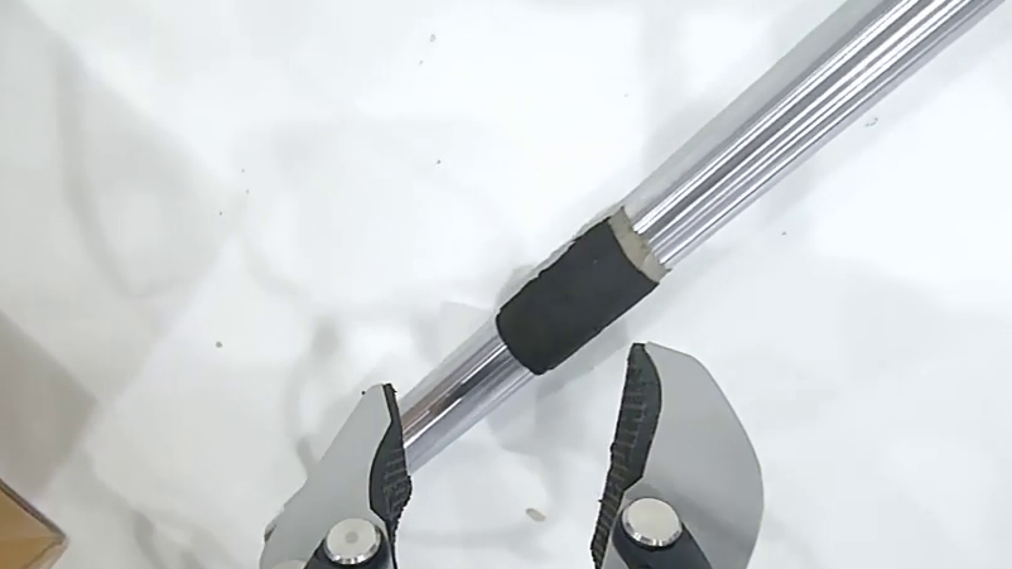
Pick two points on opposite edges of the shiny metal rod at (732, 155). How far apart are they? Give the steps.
Actual size ≈ 1.8 cm
Edge pixels: (708, 125), (764, 194)
Size in pixels = √((764 − 708)² + (194 − 125)²) = 89 px
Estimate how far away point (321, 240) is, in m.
0.148
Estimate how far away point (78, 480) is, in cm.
20.0
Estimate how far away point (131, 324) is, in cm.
16.9
